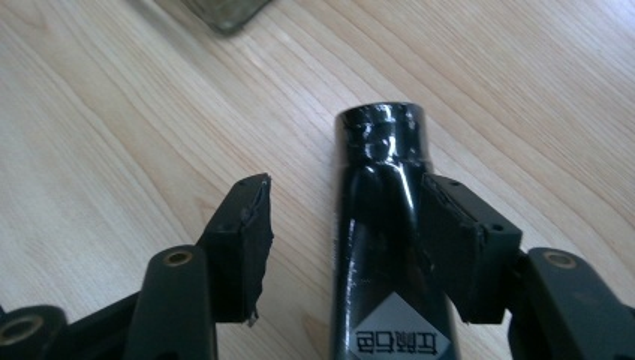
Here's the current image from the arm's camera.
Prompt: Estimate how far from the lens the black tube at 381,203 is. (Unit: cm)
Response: 12.6 centimeters

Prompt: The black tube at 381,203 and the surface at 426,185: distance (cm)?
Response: 3.3 centimeters

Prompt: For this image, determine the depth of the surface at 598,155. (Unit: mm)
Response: 154 millimeters

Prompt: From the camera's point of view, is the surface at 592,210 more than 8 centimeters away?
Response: Yes

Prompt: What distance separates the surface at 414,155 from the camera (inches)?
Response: 5.0 inches

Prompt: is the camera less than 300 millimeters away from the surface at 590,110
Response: Yes

